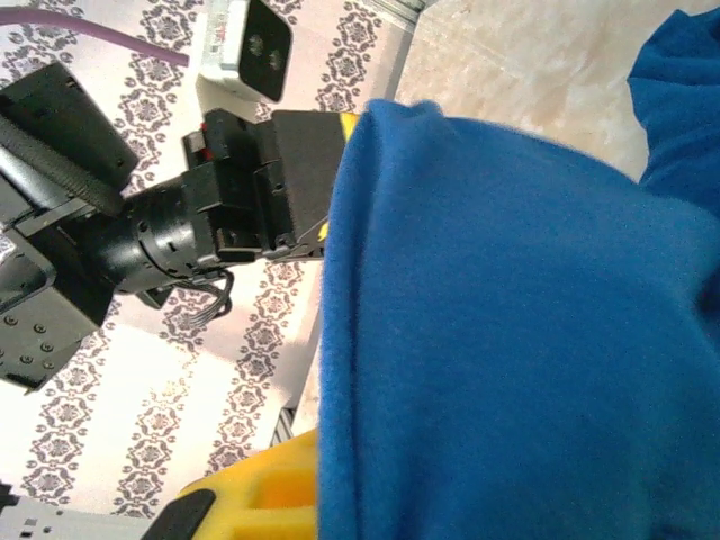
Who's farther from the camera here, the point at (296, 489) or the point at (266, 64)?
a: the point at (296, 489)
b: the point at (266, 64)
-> b
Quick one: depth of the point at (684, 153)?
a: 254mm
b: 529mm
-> a
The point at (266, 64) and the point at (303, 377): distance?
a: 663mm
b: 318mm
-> a
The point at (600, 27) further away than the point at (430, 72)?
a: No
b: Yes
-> a
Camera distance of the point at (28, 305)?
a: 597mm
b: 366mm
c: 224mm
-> c
